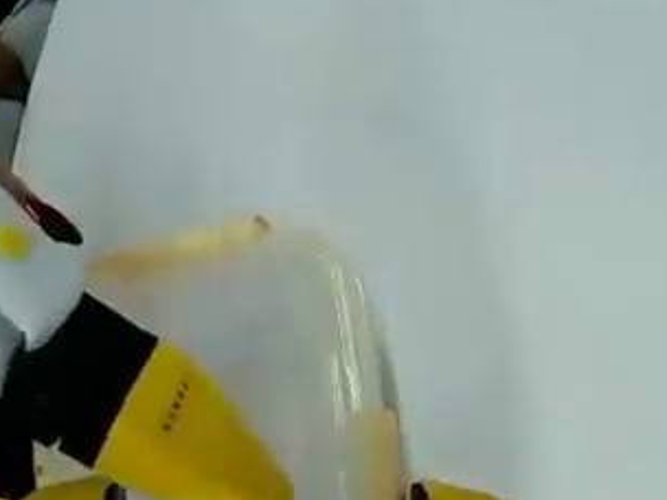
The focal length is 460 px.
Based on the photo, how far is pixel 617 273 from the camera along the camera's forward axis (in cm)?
17.5

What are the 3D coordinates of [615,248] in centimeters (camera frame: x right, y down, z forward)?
(12.7, -0.1, 17.9)

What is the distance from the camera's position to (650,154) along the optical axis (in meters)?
0.190

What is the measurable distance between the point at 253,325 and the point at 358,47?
0.540 feet

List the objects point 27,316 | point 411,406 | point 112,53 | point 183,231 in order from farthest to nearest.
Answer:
point 112,53 → point 183,231 → point 411,406 → point 27,316

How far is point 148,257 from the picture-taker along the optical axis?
22.4 centimetres

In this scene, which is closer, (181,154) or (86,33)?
(181,154)

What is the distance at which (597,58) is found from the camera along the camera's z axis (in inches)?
8.44

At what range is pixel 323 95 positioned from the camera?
23.8 cm

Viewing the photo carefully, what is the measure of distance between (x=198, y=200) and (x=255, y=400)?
106 millimetres

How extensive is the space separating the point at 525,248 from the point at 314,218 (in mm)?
96

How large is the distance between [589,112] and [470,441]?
0.549ft

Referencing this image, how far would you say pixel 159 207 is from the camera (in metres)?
0.235

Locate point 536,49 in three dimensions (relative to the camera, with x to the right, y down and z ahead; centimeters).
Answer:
(11.7, -11.0, 22.4)

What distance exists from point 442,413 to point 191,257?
0.449 feet

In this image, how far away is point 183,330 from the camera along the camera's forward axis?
0.675 ft

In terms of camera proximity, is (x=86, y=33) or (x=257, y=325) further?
(x=86, y=33)

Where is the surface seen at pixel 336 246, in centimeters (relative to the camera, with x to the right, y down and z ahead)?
(0.2, -0.1, 20.6)

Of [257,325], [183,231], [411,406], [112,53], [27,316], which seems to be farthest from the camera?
[112,53]

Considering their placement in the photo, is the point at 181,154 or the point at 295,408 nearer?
the point at 295,408

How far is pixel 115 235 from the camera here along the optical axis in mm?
235

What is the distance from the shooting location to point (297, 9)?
270 millimetres

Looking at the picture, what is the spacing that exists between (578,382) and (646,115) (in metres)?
0.144
